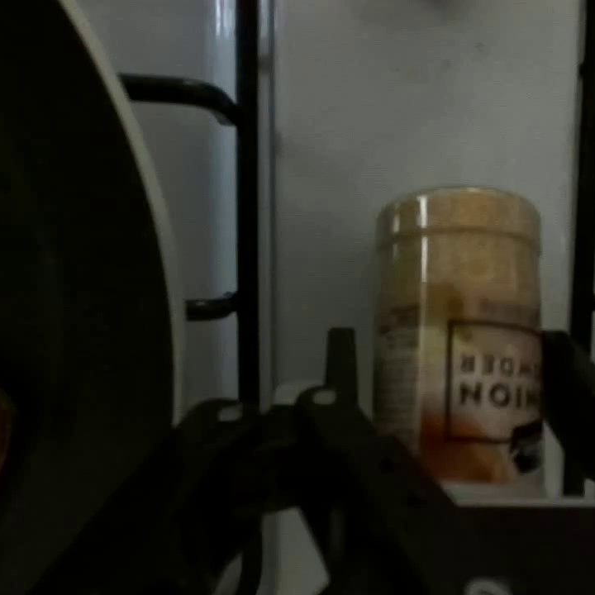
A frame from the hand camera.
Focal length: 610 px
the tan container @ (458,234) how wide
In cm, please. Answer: 3.9 cm.
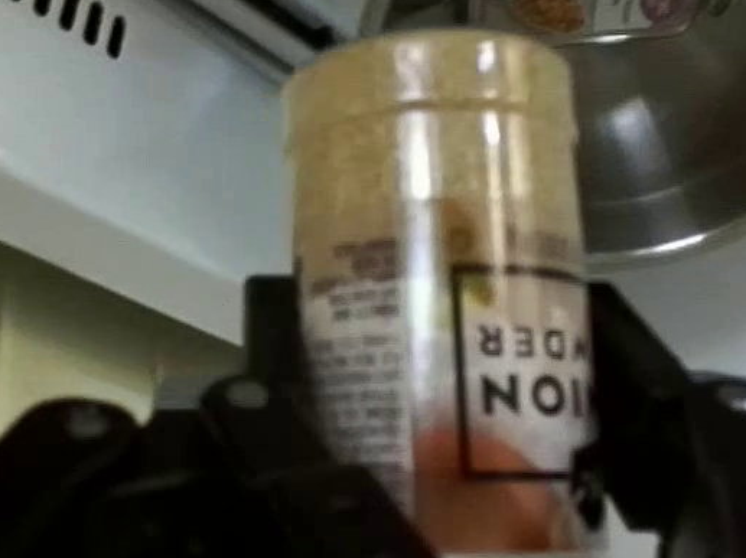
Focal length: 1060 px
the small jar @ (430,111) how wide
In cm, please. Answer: 3.9 cm.
